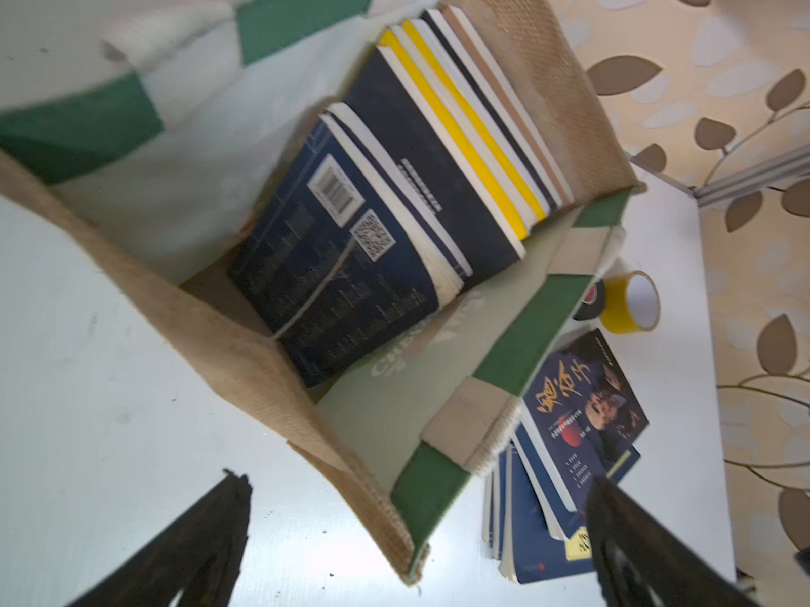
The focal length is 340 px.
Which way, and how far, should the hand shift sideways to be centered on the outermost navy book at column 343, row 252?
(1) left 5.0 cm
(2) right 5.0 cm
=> (1) left 5.0 cm
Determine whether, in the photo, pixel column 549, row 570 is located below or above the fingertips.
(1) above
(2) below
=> (2) below
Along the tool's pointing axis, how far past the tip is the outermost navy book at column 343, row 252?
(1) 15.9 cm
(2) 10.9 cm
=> (1) 15.9 cm
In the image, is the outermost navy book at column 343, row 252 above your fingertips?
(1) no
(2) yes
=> (2) yes
